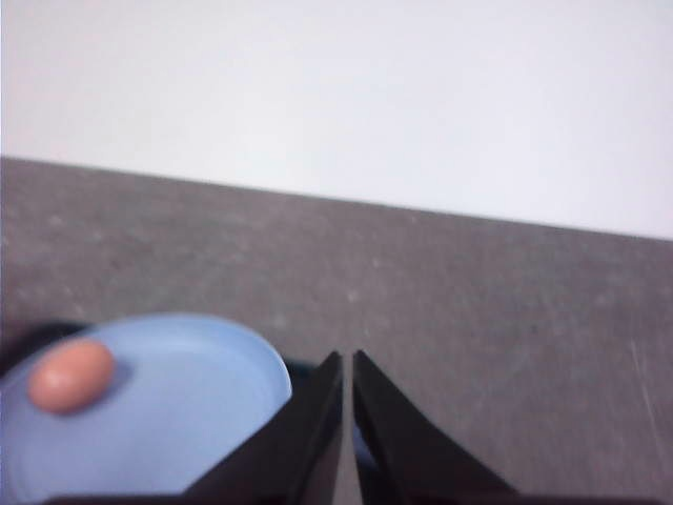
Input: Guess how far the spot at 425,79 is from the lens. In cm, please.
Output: roughly 66.2 centimeters
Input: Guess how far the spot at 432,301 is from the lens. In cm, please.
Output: roughly 51.7 centimeters
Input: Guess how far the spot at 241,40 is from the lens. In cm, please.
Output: roughly 68.1 centimeters
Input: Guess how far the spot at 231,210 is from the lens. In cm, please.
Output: roughly 68.8 centimeters
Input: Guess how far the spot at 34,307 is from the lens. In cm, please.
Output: roughly 45.8 centimeters
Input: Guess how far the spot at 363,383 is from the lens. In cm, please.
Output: roughly 10.3 centimeters
